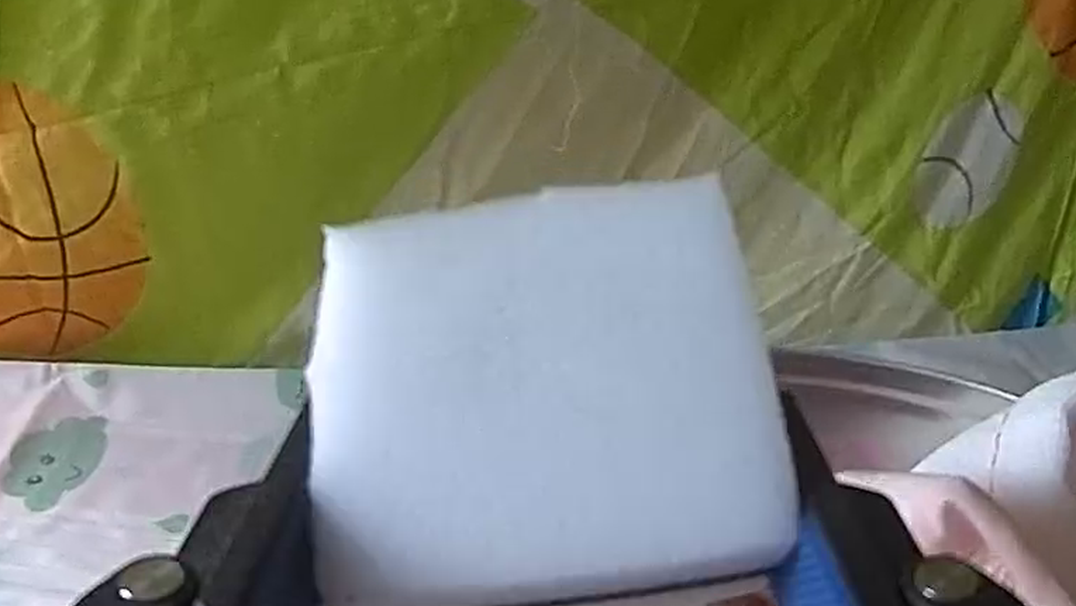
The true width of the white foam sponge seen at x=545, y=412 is 5.7 centimetres.
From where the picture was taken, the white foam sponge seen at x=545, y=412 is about 9.9 centimetres away.
